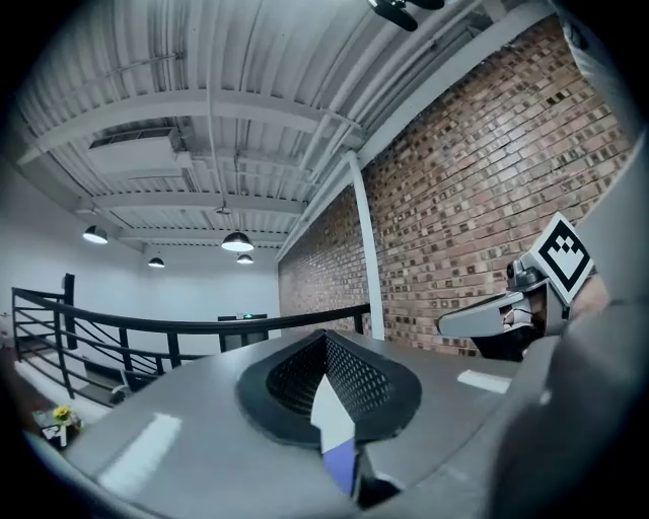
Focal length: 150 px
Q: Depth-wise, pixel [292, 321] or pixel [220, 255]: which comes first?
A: pixel [292, 321]
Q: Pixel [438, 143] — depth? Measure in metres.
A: 0.75
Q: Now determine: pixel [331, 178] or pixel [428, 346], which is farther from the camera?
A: pixel [331, 178]
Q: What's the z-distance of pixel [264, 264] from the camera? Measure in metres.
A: 5.30
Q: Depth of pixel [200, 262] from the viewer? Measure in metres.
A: 4.26
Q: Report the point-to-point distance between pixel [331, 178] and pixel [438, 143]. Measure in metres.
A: 1.28
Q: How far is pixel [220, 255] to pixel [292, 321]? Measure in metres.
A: 4.95
